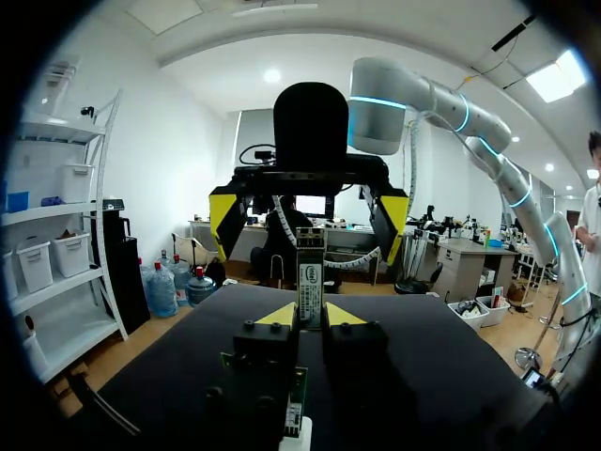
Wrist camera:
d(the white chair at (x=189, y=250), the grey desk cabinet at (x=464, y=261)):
2645 mm
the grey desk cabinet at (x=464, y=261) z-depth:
1384 mm
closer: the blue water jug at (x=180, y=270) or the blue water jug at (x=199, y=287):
The blue water jug at (x=199, y=287)
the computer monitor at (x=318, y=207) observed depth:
2777 mm
